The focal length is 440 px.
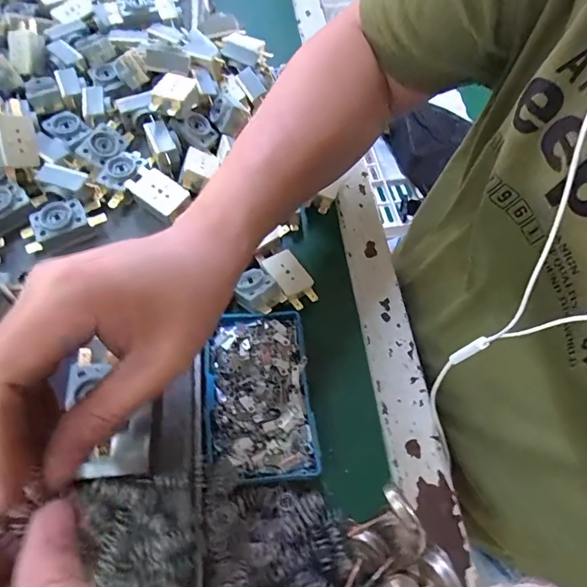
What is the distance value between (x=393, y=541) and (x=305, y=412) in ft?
0.294

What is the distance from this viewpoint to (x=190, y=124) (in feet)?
1.205

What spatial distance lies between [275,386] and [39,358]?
175 millimetres

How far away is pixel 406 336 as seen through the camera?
1.141 ft

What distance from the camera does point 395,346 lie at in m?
0.342

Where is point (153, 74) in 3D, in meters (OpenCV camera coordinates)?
(-0.124, -0.193, 0.379)

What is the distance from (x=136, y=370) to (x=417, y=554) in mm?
189

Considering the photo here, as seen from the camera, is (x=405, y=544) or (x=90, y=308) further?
(x=405, y=544)

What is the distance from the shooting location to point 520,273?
10.88 inches

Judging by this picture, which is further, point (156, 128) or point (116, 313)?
point (156, 128)

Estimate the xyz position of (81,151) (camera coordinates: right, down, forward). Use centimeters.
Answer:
(-16.6, -11.1, 33.9)

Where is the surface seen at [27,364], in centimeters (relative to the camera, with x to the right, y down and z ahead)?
(-8.9, 2.4, 14.7)

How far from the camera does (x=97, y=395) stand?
0.172 metres

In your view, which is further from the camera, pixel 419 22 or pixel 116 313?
pixel 419 22

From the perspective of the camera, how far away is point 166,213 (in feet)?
1.058

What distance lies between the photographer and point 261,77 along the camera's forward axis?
408 millimetres

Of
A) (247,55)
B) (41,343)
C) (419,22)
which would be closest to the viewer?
(41,343)

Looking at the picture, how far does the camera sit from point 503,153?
25.3 cm

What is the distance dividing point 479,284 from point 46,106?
373 mm

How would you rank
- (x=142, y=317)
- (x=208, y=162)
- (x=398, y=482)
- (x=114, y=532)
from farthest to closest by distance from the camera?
(x=208, y=162) > (x=398, y=482) > (x=114, y=532) > (x=142, y=317)

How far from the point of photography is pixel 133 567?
232 mm

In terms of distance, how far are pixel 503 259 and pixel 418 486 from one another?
16.1 cm

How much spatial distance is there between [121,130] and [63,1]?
169 millimetres
